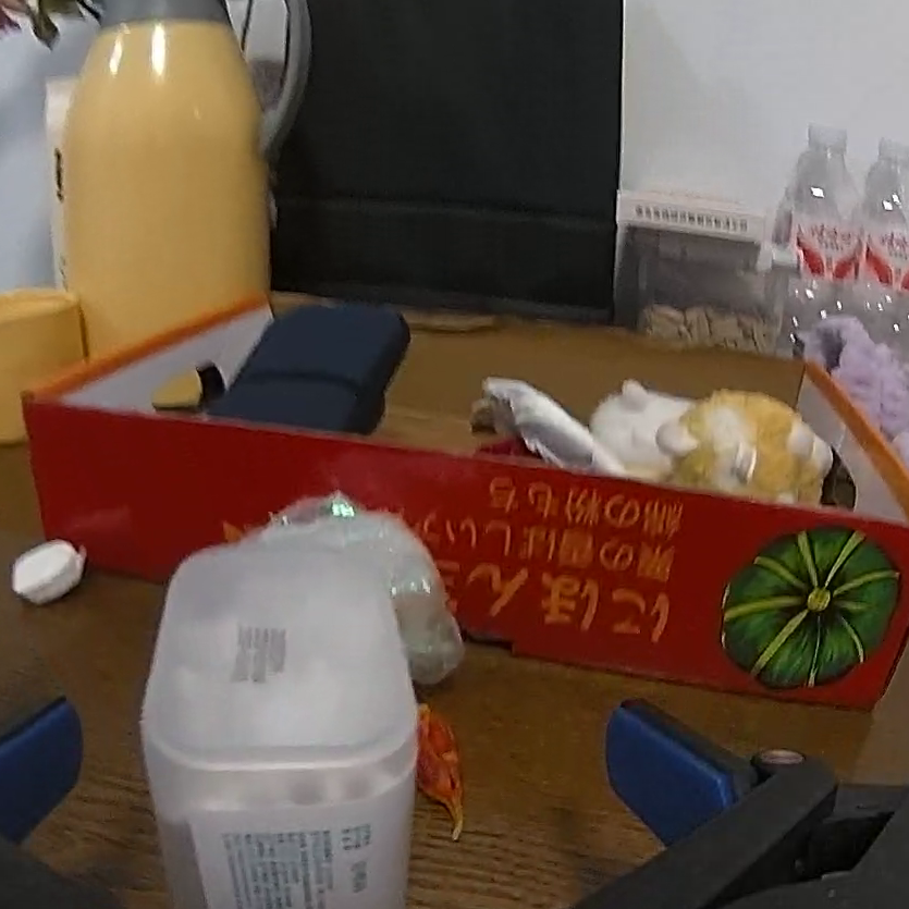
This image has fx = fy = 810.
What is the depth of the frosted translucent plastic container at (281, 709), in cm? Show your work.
Physical size ~ 3.5 cm
Edge pixels: (140, 726), (418, 726)
Apparent size = 418 - 140 = 278 px
Distance from the camera = focal length * physical size / apparent size = 810 * 3.5 / 278 = 10.2 cm
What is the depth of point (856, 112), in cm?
49.8
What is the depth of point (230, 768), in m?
0.093
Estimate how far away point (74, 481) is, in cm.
29.8
